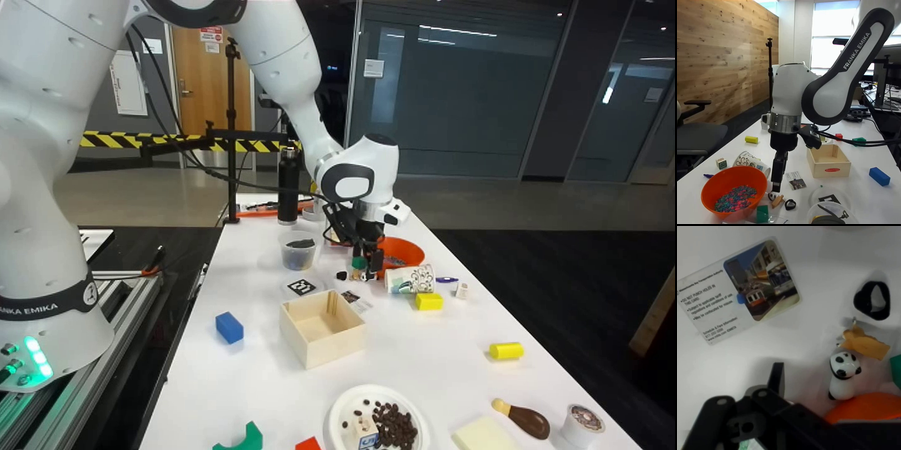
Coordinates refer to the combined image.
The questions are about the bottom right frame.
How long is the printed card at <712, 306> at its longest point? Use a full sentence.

Tip to tip, the printed card at <712, 306> measures about 3.4 inches.

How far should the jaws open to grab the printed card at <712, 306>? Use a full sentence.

A grasp on the printed card at <712, 306> requires a jaw opening of about 2.1 inches.

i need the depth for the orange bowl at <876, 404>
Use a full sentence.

The orange bowl at <876, 404> lies at roughly 8.0 inches from the camera.

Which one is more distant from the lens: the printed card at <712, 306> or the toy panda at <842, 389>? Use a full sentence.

Of the printed card at <712, 306> and the toy panda at <842, 389>, the camera is farther from the toy panda.

